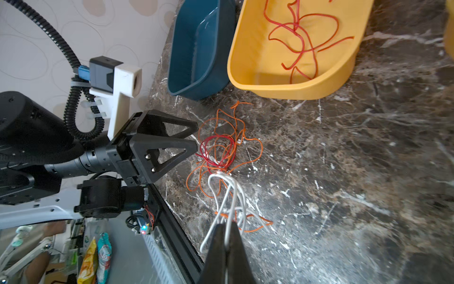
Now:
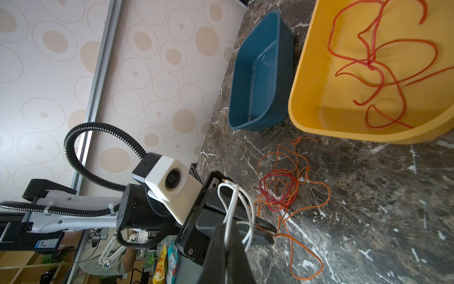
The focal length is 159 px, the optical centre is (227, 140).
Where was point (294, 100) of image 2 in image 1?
[232, 59]
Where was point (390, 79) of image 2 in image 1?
[309, 46]
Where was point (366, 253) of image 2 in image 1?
[285, 192]
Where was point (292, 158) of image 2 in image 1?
[232, 123]
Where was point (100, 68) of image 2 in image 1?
out of view
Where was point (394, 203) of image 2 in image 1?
[306, 148]
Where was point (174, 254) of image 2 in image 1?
[106, 245]
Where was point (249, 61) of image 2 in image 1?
[192, 26]
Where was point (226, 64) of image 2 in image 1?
[167, 30]
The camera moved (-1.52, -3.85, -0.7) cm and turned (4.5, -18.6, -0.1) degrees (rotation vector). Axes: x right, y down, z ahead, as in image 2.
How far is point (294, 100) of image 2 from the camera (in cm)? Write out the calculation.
In image 1: (232, 59)
Lens distortion: small, but non-square pixels can throw off triangulation
Depth by eye ≈ 24.5 cm
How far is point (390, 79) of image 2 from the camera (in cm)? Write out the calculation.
In image 1: (309, 46)
Lens distortion: small, but non-square pixels can throw off triangulation
Depth by eye ≈ 19.5 cm
